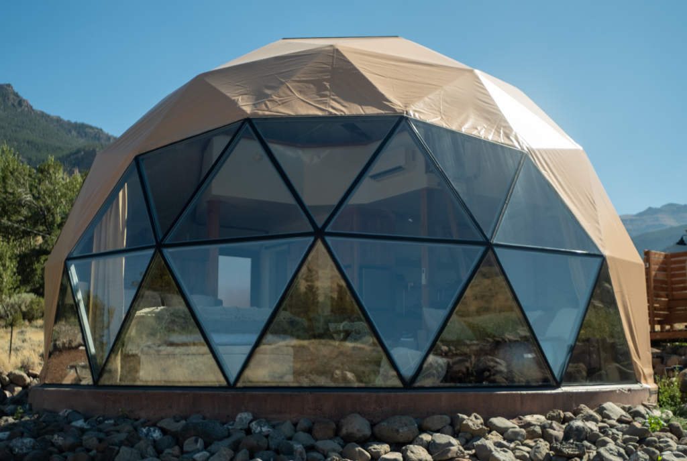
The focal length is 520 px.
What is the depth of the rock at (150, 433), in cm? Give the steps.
Edges: (138, 433), (162, 433)
Actual span: about 31.5 cm
Span in the image = 162 - 138 = 24 px
Distance = focal length * actual span / span in the image = 520 * 31.5 / 24 = 682.5 cm
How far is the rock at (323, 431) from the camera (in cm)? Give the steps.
Edges: (312, 429), (336, 429)
Actual span: about 30.2 cm
Span in the image = 336 - 312 = 24 px
Distance = focal length * actual span / span in the image = 520 * 30.2 / 24 = 654.3 cm
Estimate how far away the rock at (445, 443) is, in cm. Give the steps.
Edges: (429, 452), (458, 441)
Actual span: about 37.3 cm
Span in the image = sqrt((458 - 429)^2 + (452 - 441)^2) = 31 px
Distance = focal length * actual span / span in the image = 520 * 37.3 / 31 = 625.7 cm
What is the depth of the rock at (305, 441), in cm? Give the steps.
Edges: (294, 434), (314, 446)
Actual span: about 28.7 cm
Span in the image = sqrt((314 - 294)^2 + (446 - 434)^2) = 23 px
Distance = focal length * actual span / span in the image = 520 * 28.7 / 23 = 648.9 cm
